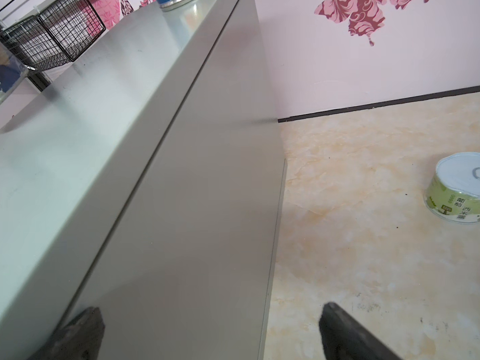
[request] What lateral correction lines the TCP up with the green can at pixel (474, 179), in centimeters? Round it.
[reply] That's 36 cm right.
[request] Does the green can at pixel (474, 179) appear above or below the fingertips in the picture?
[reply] The green can at pixel (474, 179) appears above the fingertips in the picture.
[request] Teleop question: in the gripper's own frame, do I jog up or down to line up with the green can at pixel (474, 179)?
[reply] It's down.
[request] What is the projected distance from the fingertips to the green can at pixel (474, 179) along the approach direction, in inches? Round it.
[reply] Looks like 8 in.
